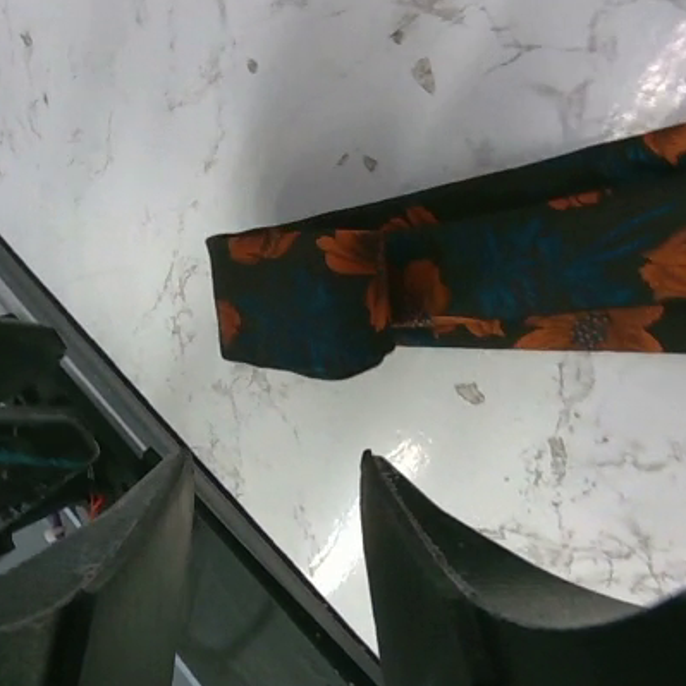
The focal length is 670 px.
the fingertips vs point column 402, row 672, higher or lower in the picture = higher
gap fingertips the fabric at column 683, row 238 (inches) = 4.5
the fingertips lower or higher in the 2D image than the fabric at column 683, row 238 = lower
